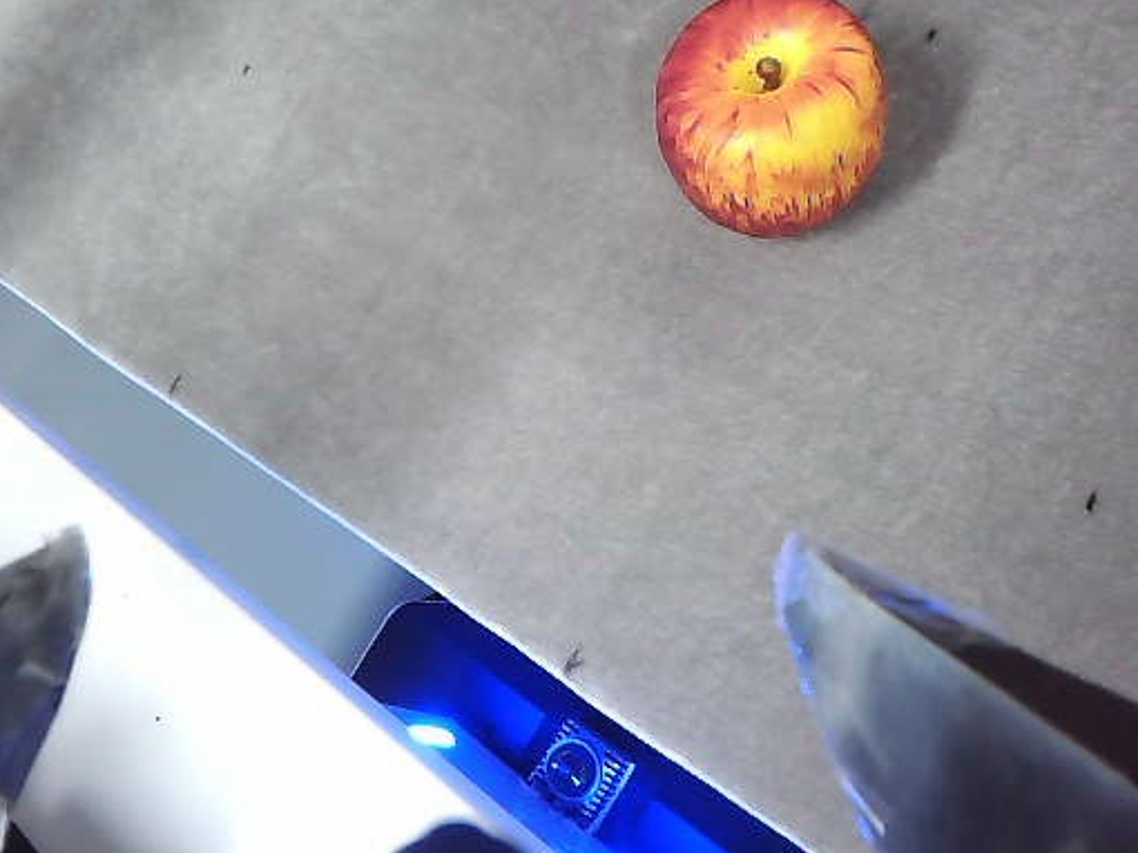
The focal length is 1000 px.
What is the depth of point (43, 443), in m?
0.475
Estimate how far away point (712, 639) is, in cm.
32.5
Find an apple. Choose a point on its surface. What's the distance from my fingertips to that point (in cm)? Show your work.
Where the fingertips would meet: pixel (440, 564), depth ≈ 13.4 cm
Apple: pixel (775, 112), depth ≈ 29.7 cm
Ahead = object depth − fingertip depth = 29.7 − 13.4 = 16.3 cm
Right of the fingertips ≈ 9.8 cm
Down from the fingertips ≈ -10.2 cm
Distance = √(ahead² + right² + down²) = √(16.3² + 9.8² + (-10.2)²) = 21.6 cm
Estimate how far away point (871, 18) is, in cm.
36.1
